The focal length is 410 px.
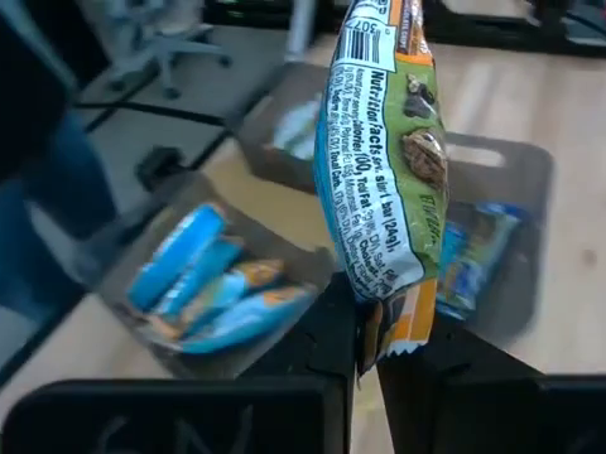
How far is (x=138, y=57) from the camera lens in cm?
259.1

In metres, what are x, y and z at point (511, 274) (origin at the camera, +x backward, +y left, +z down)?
(-0.343, -0.181, 0.041)

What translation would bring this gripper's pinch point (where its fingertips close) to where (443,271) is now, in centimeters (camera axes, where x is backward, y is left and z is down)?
(-23.9, -10.3, 2.1)

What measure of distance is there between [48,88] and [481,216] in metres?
0.826

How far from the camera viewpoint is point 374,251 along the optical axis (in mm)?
89

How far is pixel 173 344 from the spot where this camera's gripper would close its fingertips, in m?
0.277

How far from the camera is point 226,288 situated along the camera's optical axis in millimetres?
353

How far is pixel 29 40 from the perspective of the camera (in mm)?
773

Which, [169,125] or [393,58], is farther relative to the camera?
[169,125]

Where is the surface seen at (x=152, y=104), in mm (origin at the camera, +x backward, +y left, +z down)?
(-2341, 834, -685)

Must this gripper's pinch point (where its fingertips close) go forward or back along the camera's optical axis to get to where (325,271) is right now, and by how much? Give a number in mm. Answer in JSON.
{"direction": "forward", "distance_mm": 236}

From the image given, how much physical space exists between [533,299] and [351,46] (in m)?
0.317

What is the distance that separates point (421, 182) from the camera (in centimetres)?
9.1

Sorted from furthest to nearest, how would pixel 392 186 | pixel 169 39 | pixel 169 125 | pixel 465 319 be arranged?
pixel 169 39 → pixel 169 125 → pixel 465 319 → pixel 392 186

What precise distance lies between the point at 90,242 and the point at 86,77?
2548 millimetres

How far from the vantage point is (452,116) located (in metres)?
0.525

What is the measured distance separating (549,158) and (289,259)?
0.242m

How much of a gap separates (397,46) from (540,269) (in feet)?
1.080

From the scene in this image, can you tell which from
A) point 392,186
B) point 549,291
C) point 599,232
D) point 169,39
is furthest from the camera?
point 169,39

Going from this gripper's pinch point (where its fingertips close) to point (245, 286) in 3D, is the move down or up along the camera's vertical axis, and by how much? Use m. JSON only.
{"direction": "down", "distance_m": 0.034}

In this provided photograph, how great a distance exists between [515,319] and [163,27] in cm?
281.1

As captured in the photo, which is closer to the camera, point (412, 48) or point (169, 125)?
point (412, 48)

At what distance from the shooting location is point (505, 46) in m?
0.609

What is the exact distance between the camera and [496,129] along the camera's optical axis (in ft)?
1.626

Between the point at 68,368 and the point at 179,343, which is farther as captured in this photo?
the point at 68,368

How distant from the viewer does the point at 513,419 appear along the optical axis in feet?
0.135

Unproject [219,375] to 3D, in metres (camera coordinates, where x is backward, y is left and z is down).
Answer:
(-0.347, 0.069, 0.123)
